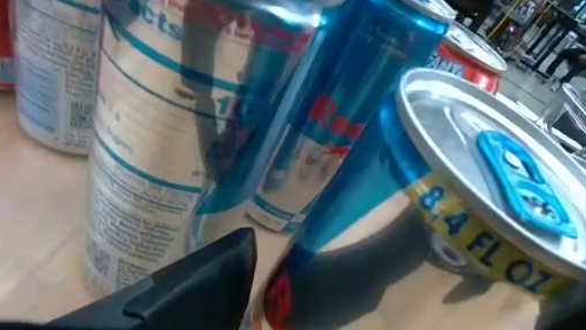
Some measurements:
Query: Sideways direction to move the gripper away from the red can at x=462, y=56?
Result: Left.
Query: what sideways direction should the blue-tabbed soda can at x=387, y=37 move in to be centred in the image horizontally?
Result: Left.
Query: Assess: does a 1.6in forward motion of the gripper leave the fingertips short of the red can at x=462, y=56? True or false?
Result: True.
